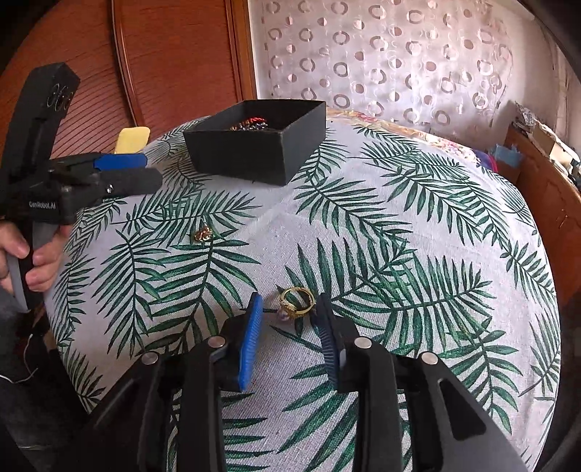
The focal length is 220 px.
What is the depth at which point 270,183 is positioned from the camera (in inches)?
8.49

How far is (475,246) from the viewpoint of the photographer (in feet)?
0.476

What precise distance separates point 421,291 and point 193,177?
0.259 m

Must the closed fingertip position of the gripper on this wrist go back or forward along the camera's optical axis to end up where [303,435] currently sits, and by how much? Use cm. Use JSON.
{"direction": "back", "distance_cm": 4.8}

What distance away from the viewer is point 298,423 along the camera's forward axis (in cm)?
8.5

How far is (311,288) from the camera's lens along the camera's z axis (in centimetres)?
13.8

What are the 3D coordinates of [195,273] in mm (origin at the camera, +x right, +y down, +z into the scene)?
(-68, 20, 151)

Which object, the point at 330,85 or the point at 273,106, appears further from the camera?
the point at 330,85

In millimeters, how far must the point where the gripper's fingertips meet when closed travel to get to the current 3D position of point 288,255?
40

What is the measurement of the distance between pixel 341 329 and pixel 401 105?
2.101 meters

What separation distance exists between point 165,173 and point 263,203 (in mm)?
173

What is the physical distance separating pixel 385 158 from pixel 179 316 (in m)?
0.268

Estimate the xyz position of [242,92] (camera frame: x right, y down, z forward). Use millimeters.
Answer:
(-298, -973, 1153)

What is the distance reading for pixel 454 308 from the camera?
0.115m

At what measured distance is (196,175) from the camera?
246 millimetres

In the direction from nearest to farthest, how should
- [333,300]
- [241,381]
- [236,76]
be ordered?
1. [241,381]
2. [333,300]
3. [236,76]

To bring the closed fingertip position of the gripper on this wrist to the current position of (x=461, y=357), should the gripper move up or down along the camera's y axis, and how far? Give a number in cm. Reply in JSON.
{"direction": "down", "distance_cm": 3.2}

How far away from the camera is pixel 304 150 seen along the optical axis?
22.2 cm

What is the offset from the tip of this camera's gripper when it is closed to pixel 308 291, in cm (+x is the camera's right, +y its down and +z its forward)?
(1.1, -0.8, 0.7)

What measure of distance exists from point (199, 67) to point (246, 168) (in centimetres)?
110.1

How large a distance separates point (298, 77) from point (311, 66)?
7.12 inches

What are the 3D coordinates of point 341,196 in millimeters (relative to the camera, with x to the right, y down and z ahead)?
(47, -44, 195)

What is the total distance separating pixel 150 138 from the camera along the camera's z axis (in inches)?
30.07

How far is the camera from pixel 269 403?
94mm

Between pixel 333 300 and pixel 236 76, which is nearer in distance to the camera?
pixel 333 300

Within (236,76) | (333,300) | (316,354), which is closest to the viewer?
(316,354)

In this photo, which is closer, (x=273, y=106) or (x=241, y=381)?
(x=241, y=381)
